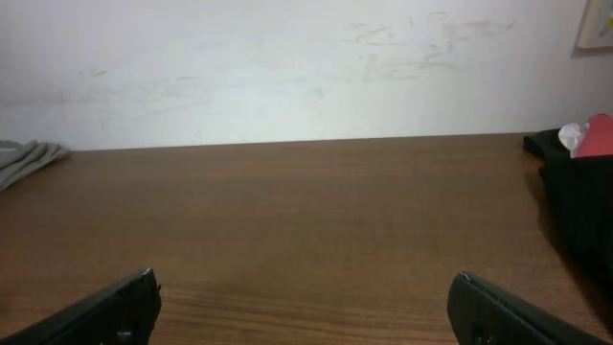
nearer of pixel (496, 79) and pixel (313, 300)	pixel (313, 300)
pixel (303, 223) depth (from camera)	40.4 cm
pixel (496, 79) ↔ pixel (316, 69) distance	31.4 cm
pixel (316, 69) depth estimate	57.5 cm
